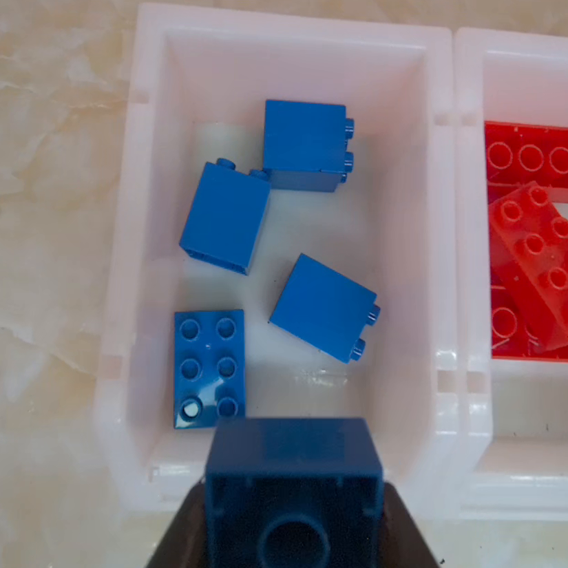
Between the blue lego at pixel [293, 475] and the blue brick at pixel [228, 205], the one that lies farther from the camera is the blue brick.
The estimated width of the blue brick at pixel [228, 205] is 1.2in.
